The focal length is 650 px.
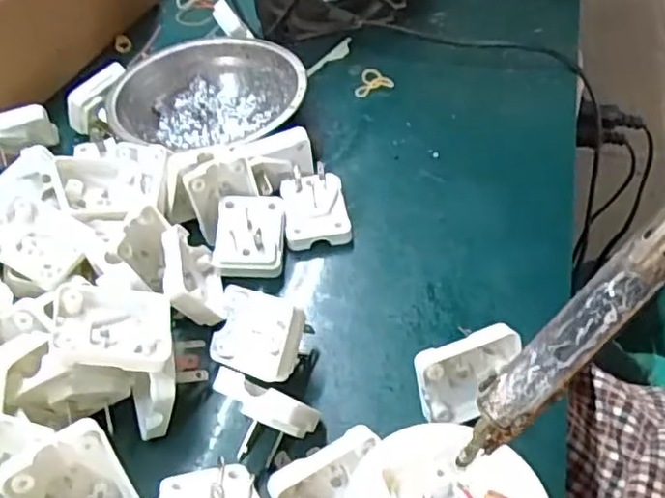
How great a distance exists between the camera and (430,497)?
207mm

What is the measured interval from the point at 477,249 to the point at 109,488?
222 millimetres

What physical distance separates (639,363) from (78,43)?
22.64 inches

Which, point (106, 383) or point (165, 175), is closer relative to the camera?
point (106, 383)

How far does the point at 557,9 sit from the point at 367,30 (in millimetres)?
158

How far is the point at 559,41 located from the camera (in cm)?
48.5

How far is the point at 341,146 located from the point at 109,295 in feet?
0.65

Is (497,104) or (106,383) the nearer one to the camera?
(106,383)

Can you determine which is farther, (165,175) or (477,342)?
(165,175)

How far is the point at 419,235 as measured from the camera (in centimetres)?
37.5

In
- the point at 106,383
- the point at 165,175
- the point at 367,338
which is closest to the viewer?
the point at 106,383

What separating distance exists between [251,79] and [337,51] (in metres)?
0.08

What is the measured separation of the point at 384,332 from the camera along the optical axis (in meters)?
0.33

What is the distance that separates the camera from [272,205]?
1.220 ft

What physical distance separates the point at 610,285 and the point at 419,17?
0.42m

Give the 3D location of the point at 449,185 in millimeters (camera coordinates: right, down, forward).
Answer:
(72, -39, 401)

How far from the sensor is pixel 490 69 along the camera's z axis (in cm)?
47.3

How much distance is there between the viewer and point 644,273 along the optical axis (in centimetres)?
16.0

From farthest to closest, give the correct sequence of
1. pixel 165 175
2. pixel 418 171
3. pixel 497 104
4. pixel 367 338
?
pixel 497 104 > pixel 418 171 > pixel 165 175 > pixel 367 338

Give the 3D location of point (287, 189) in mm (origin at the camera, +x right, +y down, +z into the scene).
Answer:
(-27, -36, 390)

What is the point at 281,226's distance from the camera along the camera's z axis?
14.48 inches

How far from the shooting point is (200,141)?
428 mm

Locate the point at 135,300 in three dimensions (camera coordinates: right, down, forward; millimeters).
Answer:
(-90, 24, 296)
